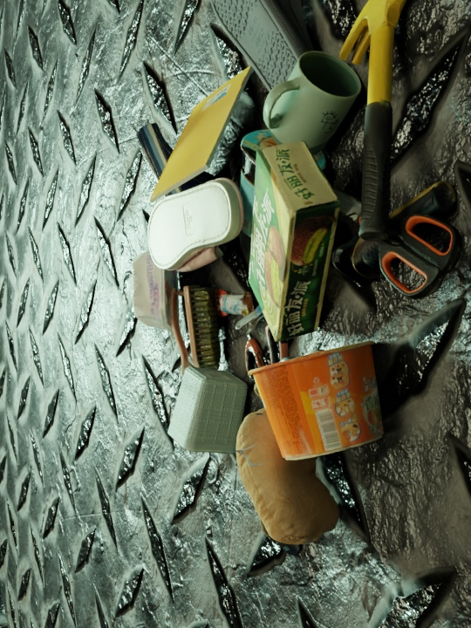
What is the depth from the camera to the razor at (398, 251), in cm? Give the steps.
Edge pixels: (333, 263), (456, 194)
True size parallel to the image plane ~ 15.6 cm
Size in the image = sqrt((456 - 333)**2 + (263 - 194)**2) = 141 px
Focal length ~ 800 px
Depth = focal length * true size / size in the image = 800 * 15.6 / 141 = 88.5 cm
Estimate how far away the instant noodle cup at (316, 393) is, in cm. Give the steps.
Edge pixels: (266, 414), (377, 385)
True size parallel to the image plane ~ 13.4 cm
Size in the image = sqrt((377 - 266)**2 + (414 - 385)**2) = 115 px
Depth = focal length * true size / size in the image = 800 * 13.4 / 115 = 93.2 cm
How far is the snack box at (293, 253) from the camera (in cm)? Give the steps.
Edge pixels: (298, 141), (288, 339)
True size parallel to the image plane ~ 24.4 cm
Size in the image = sqrt((298 - 288)**2 + (339 - 141)**2) = 198 px
Depth = focal length * true size / size in the image = 800 * 24.4 / 198 = 98.6 cm
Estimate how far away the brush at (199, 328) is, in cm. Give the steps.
Edge pixels: (198, 285), (206, 368)
True size parallel to the image plane ~ 13.3 cm
Size in the image = sqrt((206 - 198)**2 + (368 - 285)**2) = 83 px
Depth = focal length * true size / size in the image = 800 * 13.3 / 83 = 128.2 cm
